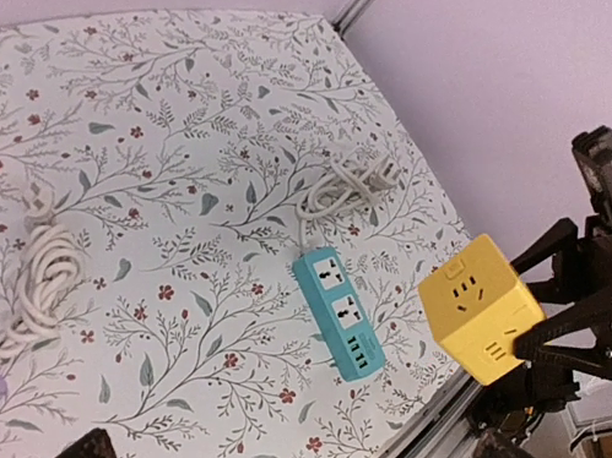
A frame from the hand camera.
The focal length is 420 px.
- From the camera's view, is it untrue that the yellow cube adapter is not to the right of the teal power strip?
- Yes.
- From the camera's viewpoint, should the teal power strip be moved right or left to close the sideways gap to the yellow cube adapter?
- Right.
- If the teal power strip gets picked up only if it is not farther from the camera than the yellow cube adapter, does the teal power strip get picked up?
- No.
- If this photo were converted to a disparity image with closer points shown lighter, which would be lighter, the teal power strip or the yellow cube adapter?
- The yellow cube adapter.
